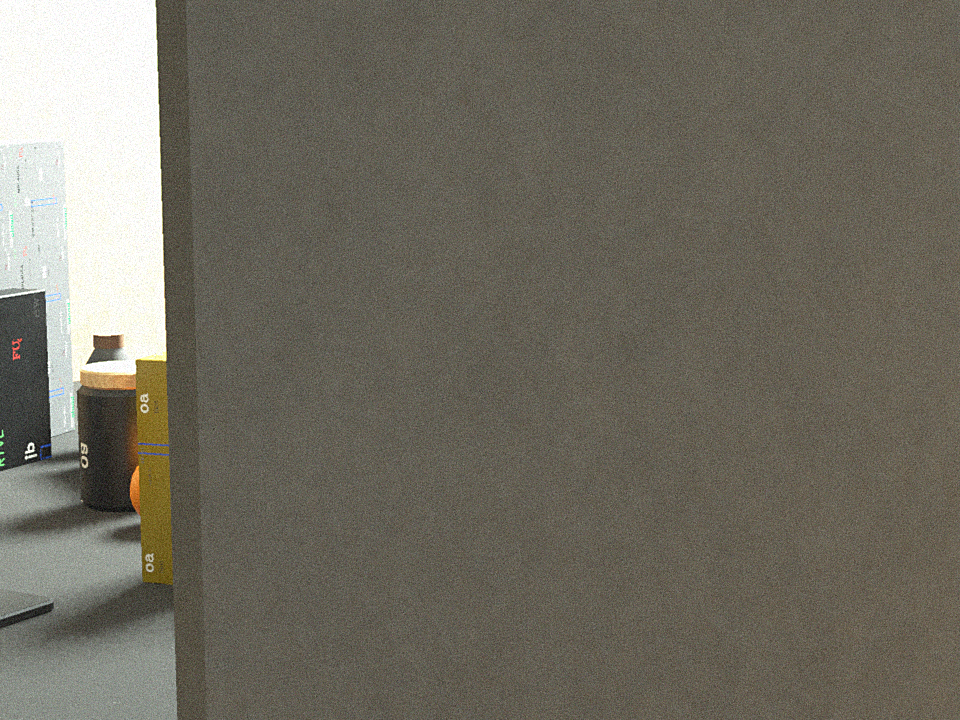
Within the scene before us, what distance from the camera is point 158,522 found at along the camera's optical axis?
5.013 ft

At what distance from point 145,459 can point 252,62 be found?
1.964 feet

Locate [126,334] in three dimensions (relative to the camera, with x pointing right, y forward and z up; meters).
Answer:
(-0.430, 2.581, 0.031)

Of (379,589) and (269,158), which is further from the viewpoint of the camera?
(379,589)

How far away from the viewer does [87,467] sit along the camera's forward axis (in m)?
1.782

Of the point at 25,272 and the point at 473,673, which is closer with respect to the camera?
the point at 473,673

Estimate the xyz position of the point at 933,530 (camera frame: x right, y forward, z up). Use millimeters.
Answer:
(336, 1574, -126)

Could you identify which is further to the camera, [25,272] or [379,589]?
[25,272]

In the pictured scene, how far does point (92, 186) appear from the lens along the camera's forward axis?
2521 mm

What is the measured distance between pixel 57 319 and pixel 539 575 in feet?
3.515

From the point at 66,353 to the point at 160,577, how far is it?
0.676 m

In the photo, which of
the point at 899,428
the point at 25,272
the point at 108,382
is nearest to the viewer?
the point at 899,428

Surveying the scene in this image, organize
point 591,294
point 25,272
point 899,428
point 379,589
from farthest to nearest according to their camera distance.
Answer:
1. point 25,272
2. point 899,428
3. point 591,294
4. point 379,589

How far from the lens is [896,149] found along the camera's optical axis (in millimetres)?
1481

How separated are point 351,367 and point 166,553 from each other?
0.523 m

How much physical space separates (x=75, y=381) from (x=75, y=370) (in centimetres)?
1.3

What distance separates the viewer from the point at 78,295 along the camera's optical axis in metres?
2.517

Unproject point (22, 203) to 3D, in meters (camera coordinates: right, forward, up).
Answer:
(-0.447, 2.076, 0.153)

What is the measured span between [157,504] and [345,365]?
51.7 cm

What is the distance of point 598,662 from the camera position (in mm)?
1242

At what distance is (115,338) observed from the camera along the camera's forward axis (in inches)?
80.31

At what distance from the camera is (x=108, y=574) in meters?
1.565

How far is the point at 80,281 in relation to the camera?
2518 mm
